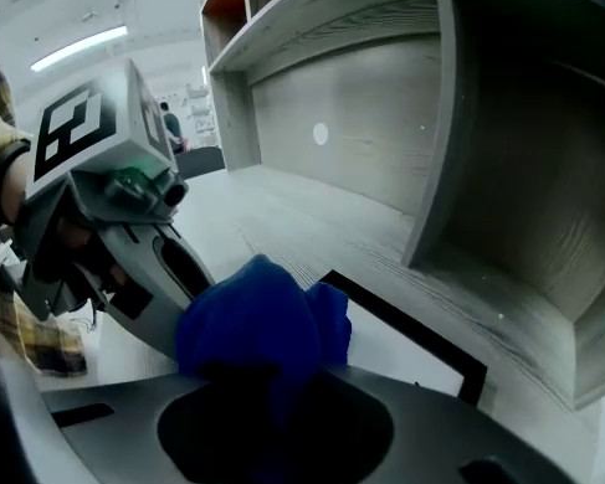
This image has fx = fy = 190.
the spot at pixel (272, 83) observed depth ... 0.44 m
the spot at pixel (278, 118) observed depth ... 0.49 m
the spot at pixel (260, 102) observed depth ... 0.52 m
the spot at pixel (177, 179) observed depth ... 0.11 m
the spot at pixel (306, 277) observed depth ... 0.19 m
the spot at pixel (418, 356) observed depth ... 0.11 m
